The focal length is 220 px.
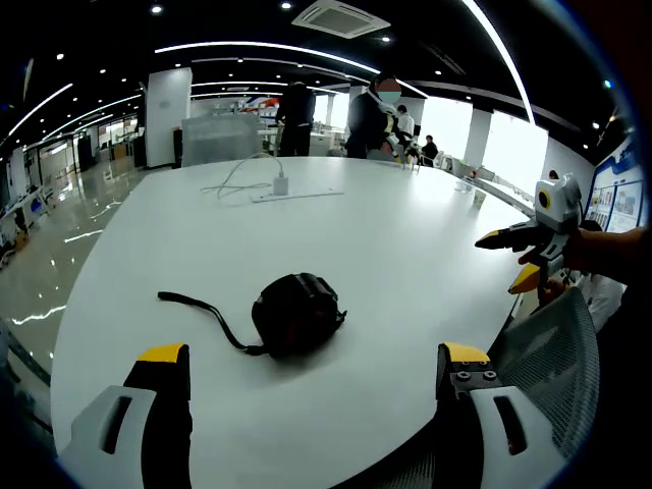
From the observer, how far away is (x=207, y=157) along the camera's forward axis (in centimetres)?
96.9

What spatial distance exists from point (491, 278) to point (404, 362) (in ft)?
1.105

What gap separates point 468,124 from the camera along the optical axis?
4.027m

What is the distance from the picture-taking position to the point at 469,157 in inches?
171.99

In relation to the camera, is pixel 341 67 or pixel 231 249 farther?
pixel 341 67

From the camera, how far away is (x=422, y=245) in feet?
1.515

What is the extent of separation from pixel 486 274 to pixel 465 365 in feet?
1.482

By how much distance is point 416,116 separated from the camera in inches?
205.41

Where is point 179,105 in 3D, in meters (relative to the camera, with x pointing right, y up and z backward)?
(-2.868, 2.878, -2.934)

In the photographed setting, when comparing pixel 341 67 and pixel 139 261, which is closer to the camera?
pixel 139 261

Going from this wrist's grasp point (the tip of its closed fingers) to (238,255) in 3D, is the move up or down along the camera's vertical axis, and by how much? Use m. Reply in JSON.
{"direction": "up", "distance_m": 0.045}

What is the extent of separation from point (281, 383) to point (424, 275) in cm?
30.6

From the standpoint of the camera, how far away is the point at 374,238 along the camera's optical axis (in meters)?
0.458

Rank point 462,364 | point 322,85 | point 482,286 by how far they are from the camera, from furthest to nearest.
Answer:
1. point 322,85
2. point 482,286
3. point 462,364

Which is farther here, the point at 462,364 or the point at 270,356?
the point at 270,356

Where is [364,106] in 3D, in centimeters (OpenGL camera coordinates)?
(31.6, 104.2, -132.5)

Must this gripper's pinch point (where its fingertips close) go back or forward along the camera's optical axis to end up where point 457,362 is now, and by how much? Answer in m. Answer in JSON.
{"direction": "back", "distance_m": 0.041}

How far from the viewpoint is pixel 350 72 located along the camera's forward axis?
13.804 feet

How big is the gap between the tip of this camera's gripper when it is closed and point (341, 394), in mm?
118

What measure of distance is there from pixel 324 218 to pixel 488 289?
0.412 metres

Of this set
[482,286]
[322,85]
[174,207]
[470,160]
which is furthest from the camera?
[322,85]

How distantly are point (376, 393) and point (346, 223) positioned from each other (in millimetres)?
382

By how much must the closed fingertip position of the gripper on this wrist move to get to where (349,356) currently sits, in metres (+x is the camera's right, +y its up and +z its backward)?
(0.029, -0.067, -0.110)

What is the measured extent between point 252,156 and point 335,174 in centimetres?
53.3

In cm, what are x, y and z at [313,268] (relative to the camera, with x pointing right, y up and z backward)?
(-1.3, -3.4, -35.2)

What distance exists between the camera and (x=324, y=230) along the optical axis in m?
0.463

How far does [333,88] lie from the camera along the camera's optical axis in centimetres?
520.0
